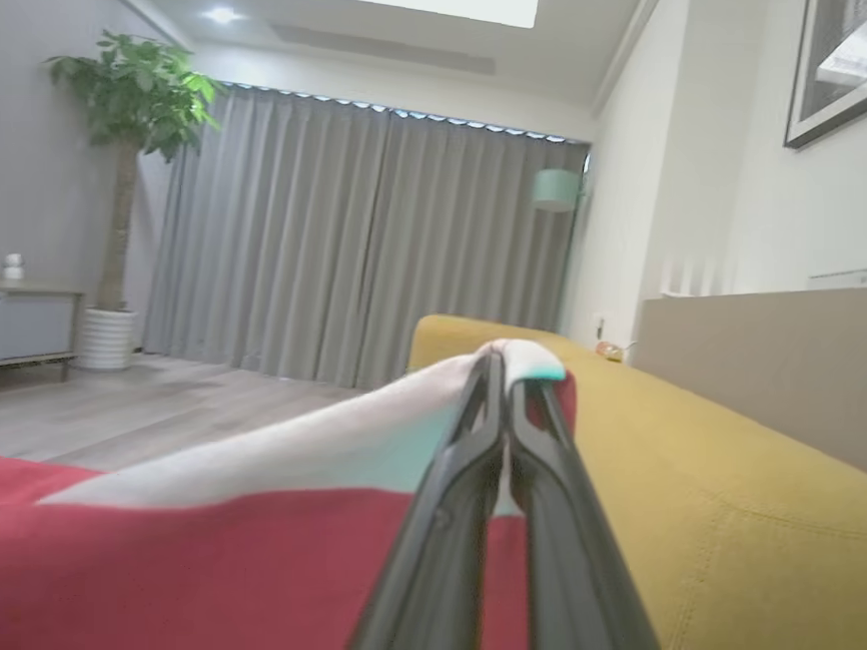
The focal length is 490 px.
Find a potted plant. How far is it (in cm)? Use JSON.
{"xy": [143, 95], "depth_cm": 276.0}
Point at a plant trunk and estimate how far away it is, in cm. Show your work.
Pixel: (125, 167)
Endpoints: (110, 311), (126, 142)
Size in pixels = sqrt((126 - 110)**2 + (311 - 142)**2) = 170 px
Physical size ~ 104.8 cm
Depth = focal length * physical size / size in pixels = 490 * 104.8 / 170 = 302.1 cm
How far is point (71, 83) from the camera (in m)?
2.65
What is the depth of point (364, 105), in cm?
367.5
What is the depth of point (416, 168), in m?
3.72
